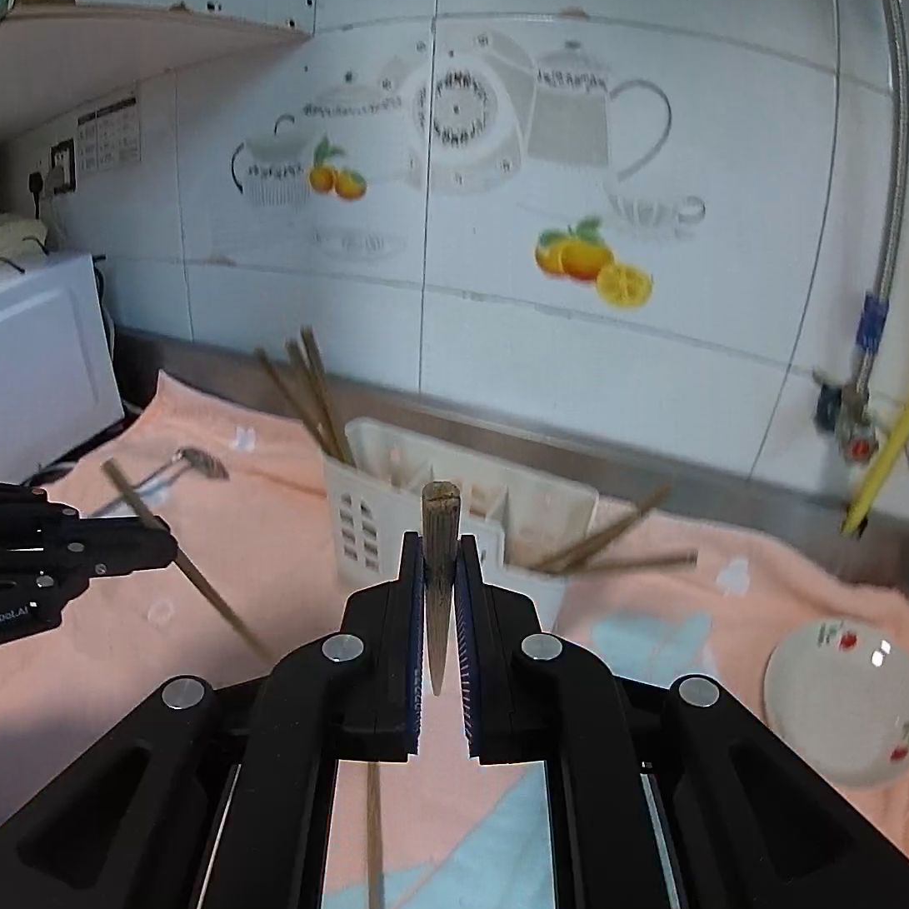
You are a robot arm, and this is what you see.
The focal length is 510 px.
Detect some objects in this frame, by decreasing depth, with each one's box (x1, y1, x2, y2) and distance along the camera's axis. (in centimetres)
metal ladle: [86, 447, 229, 518]; 53.1 cm
white plastic basket: [324, 418, 598, 587]; 37.1 cm
metal valve: [814, 378, 879, 466]; 30.8 cm

